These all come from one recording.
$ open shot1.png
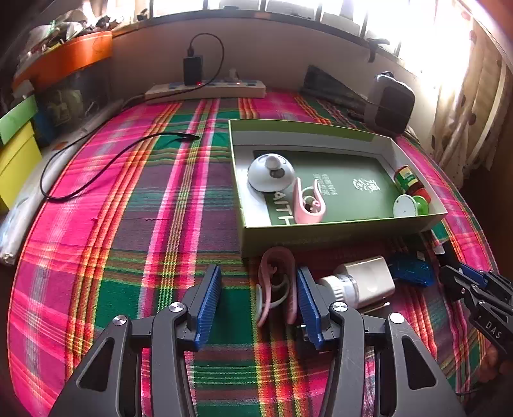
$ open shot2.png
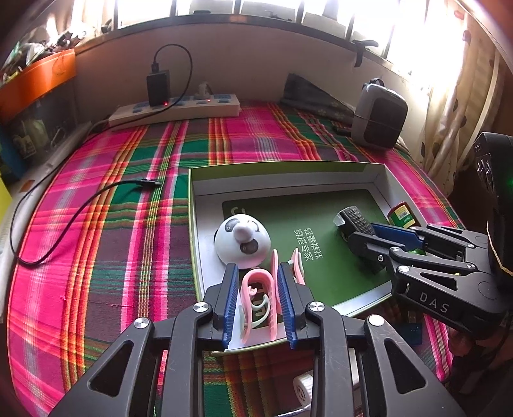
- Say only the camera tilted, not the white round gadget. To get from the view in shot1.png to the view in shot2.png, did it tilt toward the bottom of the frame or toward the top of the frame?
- Toward the top of the frame.
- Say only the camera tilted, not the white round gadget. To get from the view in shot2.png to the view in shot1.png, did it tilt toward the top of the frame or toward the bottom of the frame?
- Toward the bottom of the frame.
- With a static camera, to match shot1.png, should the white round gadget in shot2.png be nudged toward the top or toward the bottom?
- Toward the top.
